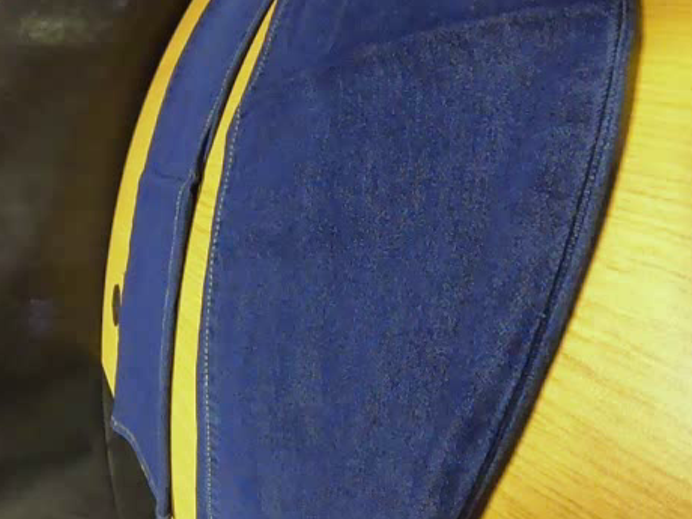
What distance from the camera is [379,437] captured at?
0.141 meters

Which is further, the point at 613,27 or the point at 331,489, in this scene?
the point at 331,489

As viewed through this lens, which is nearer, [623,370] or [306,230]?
[623,370]

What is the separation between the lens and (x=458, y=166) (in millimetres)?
130

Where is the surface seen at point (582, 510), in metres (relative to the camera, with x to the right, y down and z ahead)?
(0.054, 0.064, 0.086)

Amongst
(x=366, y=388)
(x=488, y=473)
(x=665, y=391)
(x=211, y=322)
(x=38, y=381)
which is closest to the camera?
(x=665, y=391)

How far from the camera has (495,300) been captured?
0.374ft

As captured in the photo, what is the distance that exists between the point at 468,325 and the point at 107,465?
760 mm

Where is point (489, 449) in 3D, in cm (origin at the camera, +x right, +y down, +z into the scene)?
(3.6, 5.3, 10.8)

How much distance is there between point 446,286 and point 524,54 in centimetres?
7.8

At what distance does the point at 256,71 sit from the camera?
0.841 ft

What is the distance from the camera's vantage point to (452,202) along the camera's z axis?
13.1cm

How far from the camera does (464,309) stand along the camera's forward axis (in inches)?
4.81

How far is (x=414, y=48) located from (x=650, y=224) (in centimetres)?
10.7

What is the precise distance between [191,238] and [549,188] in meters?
0.274

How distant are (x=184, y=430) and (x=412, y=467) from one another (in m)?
0.252

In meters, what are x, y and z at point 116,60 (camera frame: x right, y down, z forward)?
(-0.320, -0.331, 0.563)

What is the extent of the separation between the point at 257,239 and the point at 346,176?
0.067 m

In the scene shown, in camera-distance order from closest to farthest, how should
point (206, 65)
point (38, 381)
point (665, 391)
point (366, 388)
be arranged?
point (665, 391) < point (366, 388) < point (206, 65) < point (38, 381)

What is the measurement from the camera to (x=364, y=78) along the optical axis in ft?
0.567

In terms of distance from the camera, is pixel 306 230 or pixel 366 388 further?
pixel 306 230

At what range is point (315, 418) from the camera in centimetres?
17.1

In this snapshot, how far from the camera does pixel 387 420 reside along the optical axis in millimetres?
140
